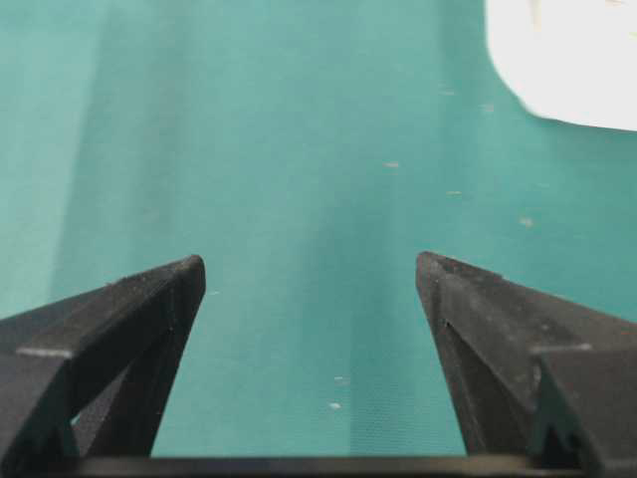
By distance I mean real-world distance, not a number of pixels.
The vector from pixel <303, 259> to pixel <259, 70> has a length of 8.6 centimetres.
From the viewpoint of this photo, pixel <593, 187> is 25.9 centimetres away.
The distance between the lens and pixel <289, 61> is 27.4 centimetres.
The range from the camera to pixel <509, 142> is 26.4 centimetres.
